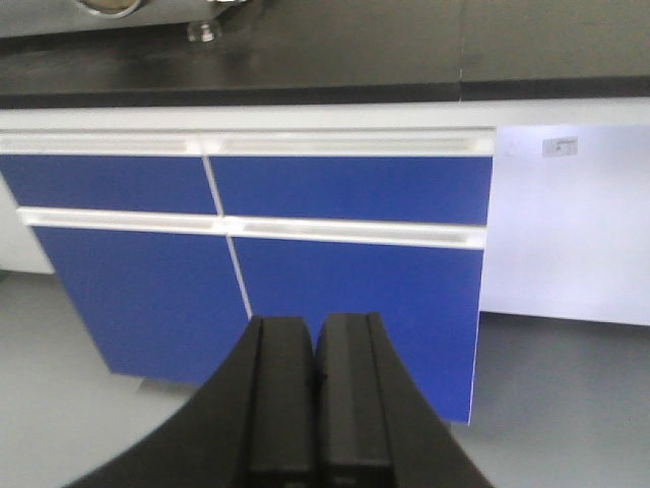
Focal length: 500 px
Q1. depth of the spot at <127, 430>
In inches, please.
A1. 44.4

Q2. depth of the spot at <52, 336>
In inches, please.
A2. 55.4

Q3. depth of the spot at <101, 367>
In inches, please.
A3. 50.9

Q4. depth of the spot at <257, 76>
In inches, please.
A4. 25.3

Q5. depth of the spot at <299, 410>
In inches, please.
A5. 3.4

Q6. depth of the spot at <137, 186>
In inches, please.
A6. 31.0

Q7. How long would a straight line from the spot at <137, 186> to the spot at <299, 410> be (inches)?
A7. 29.8

